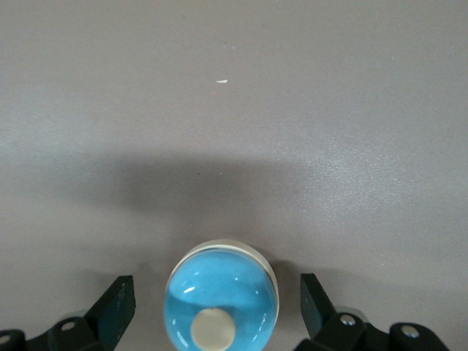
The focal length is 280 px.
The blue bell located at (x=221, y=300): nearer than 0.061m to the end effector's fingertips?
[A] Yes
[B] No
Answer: [A] Yes
